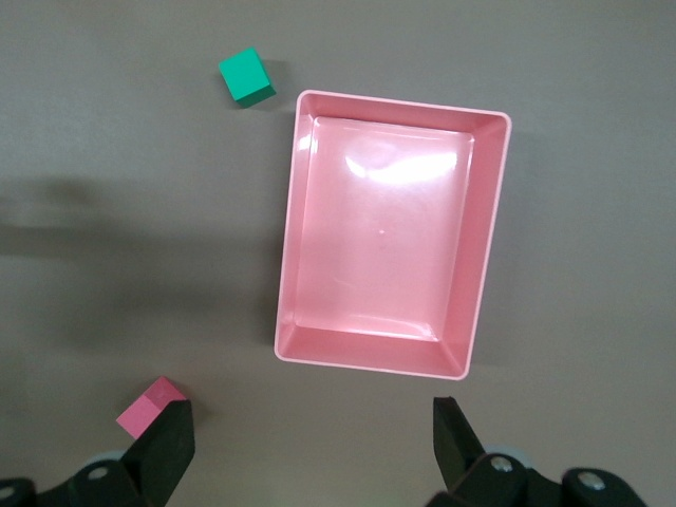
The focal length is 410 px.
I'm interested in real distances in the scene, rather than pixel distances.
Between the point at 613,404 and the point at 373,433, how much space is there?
363 millimetres

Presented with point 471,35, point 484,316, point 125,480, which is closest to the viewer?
point 125,480

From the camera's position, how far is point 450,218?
0.57 m

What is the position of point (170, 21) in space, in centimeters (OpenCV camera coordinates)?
(-22.2, -30.6, 53.0)

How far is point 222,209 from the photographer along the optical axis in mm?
572

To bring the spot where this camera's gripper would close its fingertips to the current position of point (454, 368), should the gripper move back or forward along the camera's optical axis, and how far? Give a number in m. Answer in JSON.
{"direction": "forward", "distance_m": 0.355}

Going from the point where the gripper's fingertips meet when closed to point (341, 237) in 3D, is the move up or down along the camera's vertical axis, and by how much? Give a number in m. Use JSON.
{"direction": "up", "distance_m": 0.085}

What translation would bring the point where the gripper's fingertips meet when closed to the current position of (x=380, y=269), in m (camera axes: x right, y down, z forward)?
(0.068, -0.039, 0.418)

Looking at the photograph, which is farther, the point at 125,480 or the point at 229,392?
the point at 229,392

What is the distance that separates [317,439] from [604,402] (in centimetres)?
43.7

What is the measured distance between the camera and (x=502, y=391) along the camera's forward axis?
23.95 inches

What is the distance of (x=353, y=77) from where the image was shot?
53.7 cm

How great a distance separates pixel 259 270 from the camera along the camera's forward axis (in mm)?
586

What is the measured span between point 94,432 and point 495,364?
62.9 centimetres

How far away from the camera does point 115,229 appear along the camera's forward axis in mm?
581

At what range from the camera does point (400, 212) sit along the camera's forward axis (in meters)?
0.57

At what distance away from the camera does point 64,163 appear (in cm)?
56.5

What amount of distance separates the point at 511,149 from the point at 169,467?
549mm

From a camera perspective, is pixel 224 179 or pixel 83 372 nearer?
pixel 224 179

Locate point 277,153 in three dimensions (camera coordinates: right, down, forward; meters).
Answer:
(-0.086, -0.138, 0.557)

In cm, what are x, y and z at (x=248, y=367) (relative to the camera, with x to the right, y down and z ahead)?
(-13.7, 16.8, 61.2)

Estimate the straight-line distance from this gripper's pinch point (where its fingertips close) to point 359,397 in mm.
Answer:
480

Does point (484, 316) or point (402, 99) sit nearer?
point (402, 99)

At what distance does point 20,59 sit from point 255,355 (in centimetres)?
51.3

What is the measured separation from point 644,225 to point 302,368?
52.4 centimetres

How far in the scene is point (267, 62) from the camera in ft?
1.76

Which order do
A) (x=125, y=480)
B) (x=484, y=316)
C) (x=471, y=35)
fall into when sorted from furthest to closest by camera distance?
(x=484, y=316) → (x=471, y=35) → (x=125, y=480)
